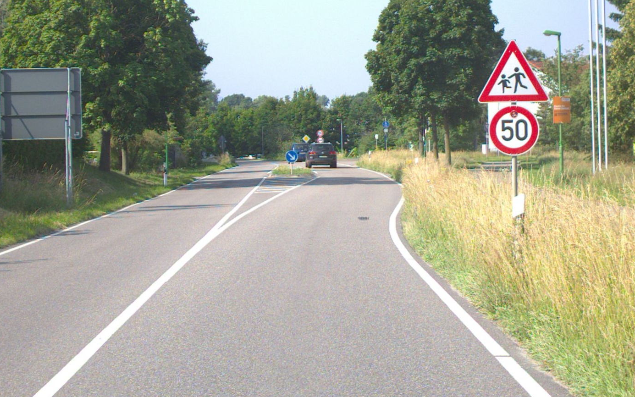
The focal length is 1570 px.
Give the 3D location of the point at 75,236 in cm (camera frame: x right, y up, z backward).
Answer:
(-422, -66, -2746)

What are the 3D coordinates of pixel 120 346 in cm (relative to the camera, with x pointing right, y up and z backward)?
(-148, -111, -1181)

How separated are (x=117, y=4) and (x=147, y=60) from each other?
101 inches

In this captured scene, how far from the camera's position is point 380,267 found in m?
19.0

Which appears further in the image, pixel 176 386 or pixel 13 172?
pixel 13 172

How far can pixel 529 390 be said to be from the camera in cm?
991

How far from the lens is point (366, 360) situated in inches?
439

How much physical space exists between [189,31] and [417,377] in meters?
54.1

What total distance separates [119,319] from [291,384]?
157 inches

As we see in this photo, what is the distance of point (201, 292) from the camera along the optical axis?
16197mm

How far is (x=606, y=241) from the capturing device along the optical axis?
12.5 meters

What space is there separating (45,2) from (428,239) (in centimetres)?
3989

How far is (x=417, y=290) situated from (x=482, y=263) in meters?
0.84

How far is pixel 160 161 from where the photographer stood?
3068 inches

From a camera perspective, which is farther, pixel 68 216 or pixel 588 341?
pixel 68 216

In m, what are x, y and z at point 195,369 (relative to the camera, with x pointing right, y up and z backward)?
(-0.84, -1.16, -10.73)

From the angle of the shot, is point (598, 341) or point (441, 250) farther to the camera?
point (441, 250)

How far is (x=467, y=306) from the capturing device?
15006 millimetres

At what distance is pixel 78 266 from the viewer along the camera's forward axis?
65.8ft

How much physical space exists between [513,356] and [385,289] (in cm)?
528

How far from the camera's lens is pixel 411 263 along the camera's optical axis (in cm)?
1993

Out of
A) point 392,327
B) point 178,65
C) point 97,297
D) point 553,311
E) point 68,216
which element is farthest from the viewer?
point 178,65

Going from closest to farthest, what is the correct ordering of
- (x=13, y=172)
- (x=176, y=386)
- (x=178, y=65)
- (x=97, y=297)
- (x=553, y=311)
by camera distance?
(x=176, y=386) < (x=553, y=311) < (x=97, y=297) < (x=13, y=172) < (x=178, y=65)
